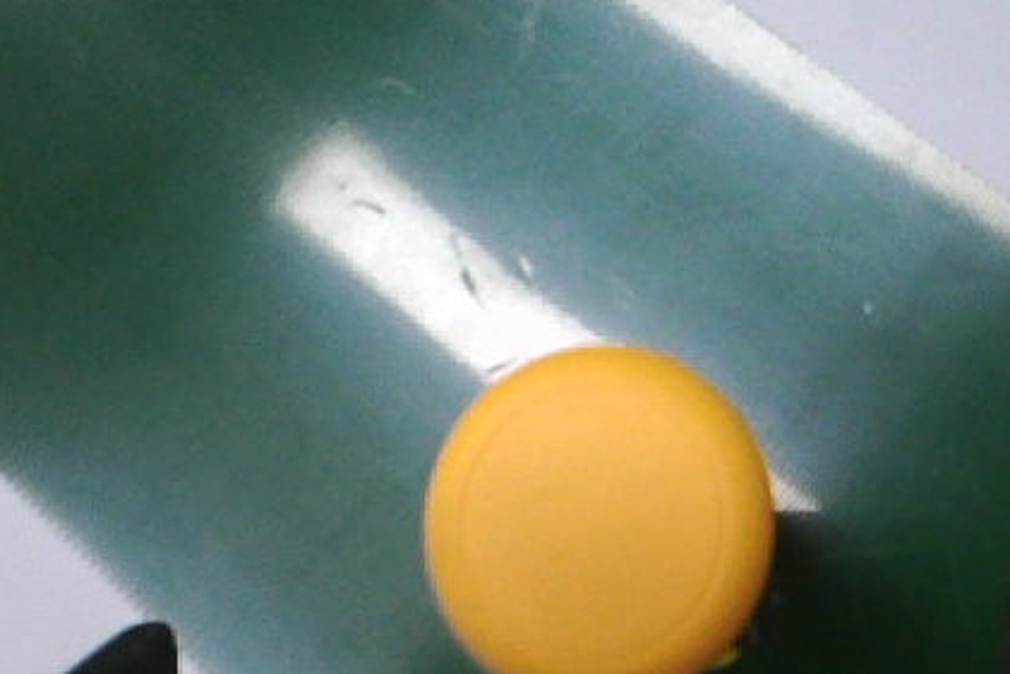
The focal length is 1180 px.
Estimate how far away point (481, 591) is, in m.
0.12
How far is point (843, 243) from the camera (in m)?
0.20
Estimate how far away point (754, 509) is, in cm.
12.4
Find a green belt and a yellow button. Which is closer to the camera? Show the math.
Green belt: at (111, 190), depth ≈ 22.2 cm
Yellow button: at (600, 521), depth ≈ 12.3 cm
Depths: 12.3 < 22.2
Closer to the camera: yellow button
